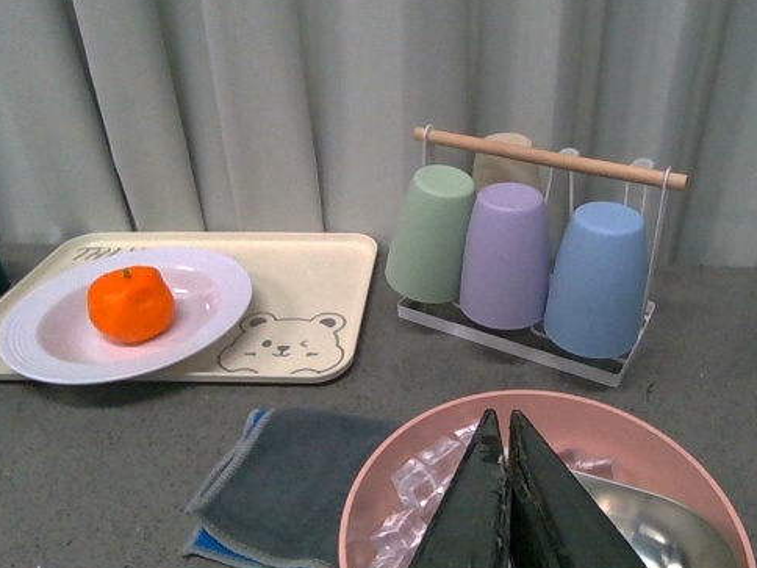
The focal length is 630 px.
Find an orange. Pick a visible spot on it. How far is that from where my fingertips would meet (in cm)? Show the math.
Where the fingertips would meet: at (484, 426), depth ≈ 10.0 cm
Orange: at (130, 301), depth ≈ 56.9 cm
Ahead = object depth − fingertip depth = 56.9 − 10.0 = 46.9 cm
Right of the fingertips ≈ -28.8 cm
Down from the fingertips ≈ -0.9 cm
Distance = √(ahead² + right² + down²) = √(46.9² + (-28.8)² + (-0.9)²) = 55.0 cm
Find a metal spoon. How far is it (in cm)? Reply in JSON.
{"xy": [676, 543], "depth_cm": 29.9}
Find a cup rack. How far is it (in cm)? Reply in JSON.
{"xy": [530, 345], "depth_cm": 57.6}
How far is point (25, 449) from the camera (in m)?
0.487
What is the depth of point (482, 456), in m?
0.086
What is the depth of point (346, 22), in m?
0.629
